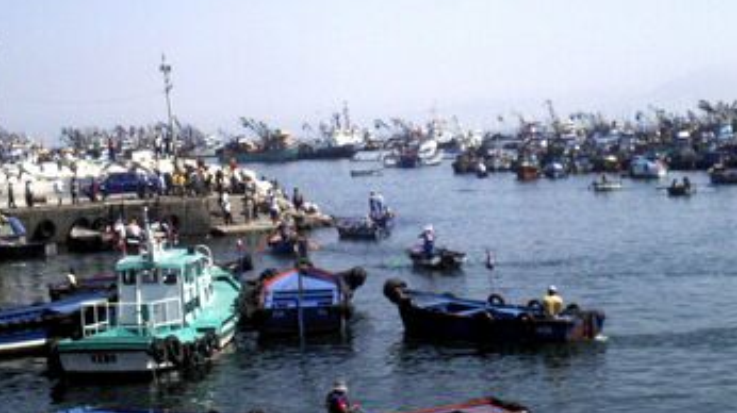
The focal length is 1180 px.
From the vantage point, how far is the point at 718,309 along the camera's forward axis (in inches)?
2023

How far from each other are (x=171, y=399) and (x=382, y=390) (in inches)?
275

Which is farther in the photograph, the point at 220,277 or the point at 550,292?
the point at 220,277

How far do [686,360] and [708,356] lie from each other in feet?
3.24

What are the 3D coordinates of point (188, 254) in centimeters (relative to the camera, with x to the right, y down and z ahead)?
(-683, 182, 4463)

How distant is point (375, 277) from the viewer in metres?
68.4

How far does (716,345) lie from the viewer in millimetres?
43568

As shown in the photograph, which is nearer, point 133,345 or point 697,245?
point 133,345

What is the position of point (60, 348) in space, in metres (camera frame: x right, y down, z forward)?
(-10.39, 4.79, 39.58)

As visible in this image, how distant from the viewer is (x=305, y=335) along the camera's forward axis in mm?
49080

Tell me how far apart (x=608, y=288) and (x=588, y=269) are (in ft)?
26.0

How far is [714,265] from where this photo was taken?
66368 mm

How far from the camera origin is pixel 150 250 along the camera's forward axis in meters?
41.9

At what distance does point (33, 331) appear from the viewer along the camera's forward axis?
46.0 metres

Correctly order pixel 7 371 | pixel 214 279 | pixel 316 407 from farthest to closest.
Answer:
1. pixel 214 279
2. pixel 7 371
3. pixel 316 407

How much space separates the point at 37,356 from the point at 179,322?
7.71 meters

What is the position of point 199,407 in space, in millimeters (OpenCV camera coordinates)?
(-5435, 6462, 37618)

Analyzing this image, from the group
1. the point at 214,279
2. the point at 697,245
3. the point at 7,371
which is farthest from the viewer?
the point at 697,245

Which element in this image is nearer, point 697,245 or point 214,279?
point 214,279

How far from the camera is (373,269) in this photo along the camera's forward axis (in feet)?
237

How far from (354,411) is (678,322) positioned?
23.1 m

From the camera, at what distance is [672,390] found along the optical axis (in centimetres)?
3693

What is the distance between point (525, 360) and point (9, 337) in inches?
786
